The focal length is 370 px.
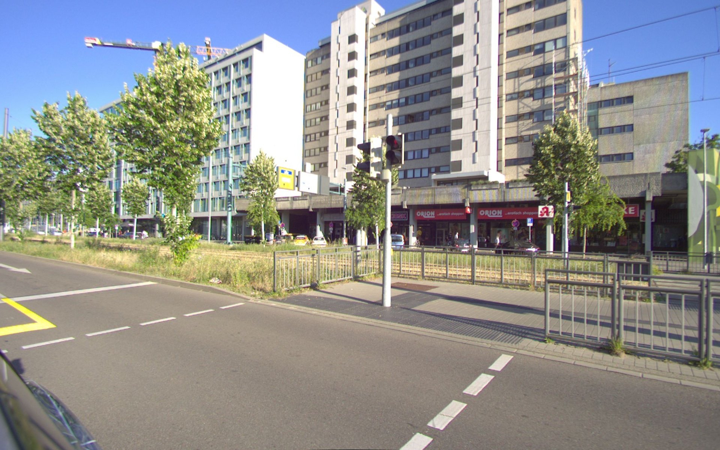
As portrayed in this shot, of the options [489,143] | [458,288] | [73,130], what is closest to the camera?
[458,288]

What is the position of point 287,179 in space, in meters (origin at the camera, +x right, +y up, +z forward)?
(-6.18, 3.96, 34.35)

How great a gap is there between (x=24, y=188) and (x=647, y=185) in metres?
45.6

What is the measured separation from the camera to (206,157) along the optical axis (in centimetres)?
1330

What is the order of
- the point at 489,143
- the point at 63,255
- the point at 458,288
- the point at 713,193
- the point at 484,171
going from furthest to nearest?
the point at 489,143
the point at 484,171
the point at 713,193
the point at 63,255
the point at 458,288

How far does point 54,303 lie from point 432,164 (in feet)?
167

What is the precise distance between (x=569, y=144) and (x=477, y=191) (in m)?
21.5

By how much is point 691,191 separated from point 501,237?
17.5 meters

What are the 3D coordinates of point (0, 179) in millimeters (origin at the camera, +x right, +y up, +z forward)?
(-23578, 2865, 24899)

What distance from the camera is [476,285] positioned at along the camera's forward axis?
31.8 ft

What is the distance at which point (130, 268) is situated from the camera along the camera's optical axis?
1238 centimetres

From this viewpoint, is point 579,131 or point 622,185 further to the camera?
point 622,185

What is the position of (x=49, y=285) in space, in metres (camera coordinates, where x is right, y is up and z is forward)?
(-7.85, -1.56, 9.64)

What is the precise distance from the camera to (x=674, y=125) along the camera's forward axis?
44328 millimetres

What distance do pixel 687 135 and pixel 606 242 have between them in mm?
16421

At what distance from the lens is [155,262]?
1284cm

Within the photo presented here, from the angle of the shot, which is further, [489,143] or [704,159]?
[489,143]

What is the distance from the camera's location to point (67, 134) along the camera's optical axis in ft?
58.1

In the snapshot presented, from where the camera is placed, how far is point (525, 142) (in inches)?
1843

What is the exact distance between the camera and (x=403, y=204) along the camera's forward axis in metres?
42.1

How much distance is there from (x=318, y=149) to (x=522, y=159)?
3505cm

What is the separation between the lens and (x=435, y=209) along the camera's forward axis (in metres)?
47.4
